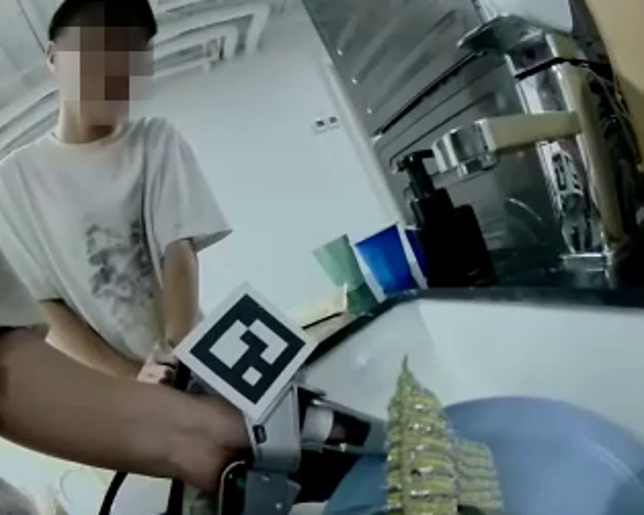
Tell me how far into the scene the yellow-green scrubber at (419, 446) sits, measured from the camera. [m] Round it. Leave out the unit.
0.08

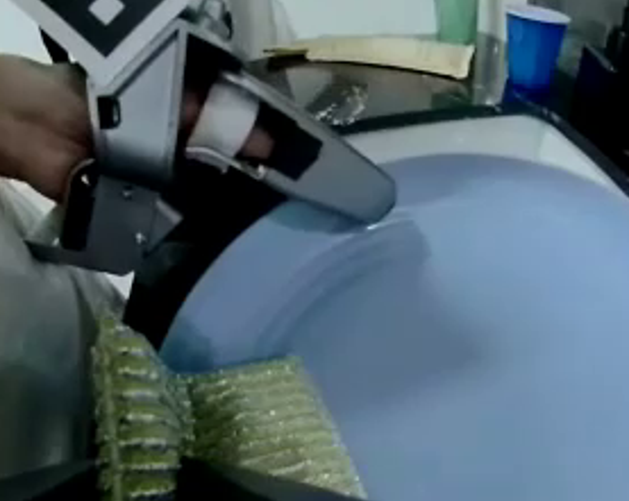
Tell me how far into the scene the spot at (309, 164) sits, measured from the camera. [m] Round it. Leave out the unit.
0.15

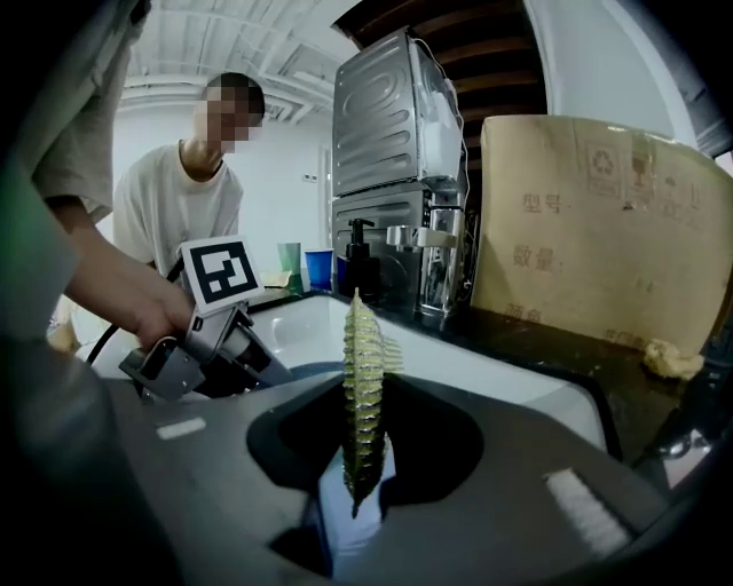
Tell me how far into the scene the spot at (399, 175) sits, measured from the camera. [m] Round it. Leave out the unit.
0.54

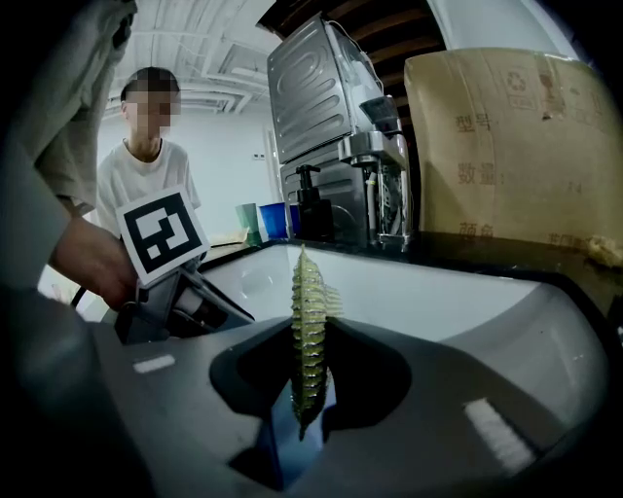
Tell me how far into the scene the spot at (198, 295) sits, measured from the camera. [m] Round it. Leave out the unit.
0.11

